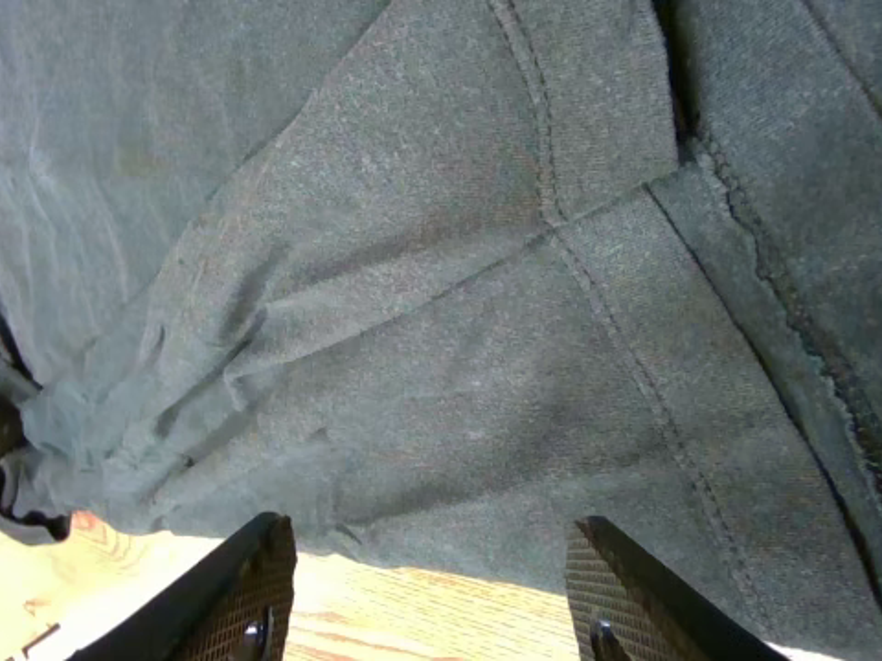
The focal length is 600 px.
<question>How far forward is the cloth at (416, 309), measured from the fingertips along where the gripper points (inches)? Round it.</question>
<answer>around 3 inches</answer>
